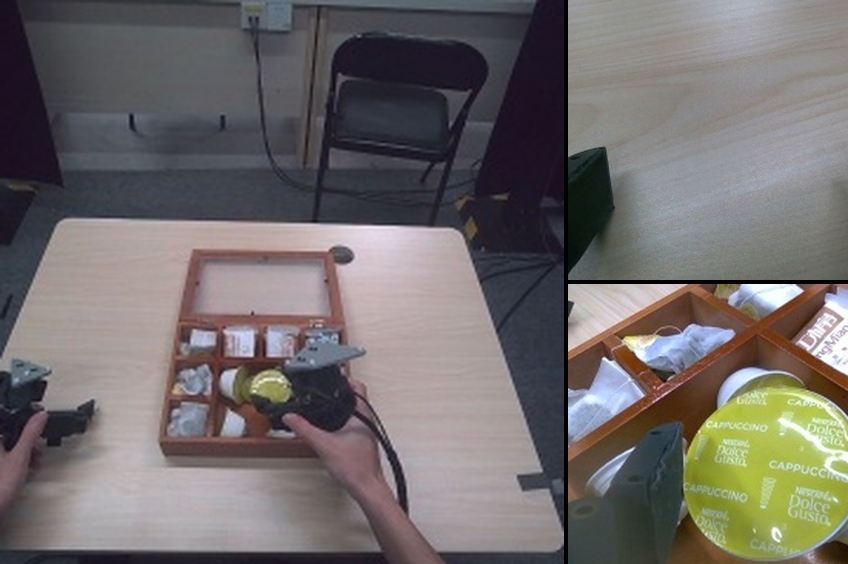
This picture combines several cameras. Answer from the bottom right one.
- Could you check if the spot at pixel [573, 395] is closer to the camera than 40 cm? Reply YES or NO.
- YES
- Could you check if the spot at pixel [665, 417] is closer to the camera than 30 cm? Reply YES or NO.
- YES
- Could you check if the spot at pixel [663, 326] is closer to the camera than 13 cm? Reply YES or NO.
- NO
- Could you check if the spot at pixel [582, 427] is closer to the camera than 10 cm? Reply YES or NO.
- NO
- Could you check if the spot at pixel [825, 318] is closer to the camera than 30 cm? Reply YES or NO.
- YES
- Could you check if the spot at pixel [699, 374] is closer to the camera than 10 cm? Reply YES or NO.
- NO
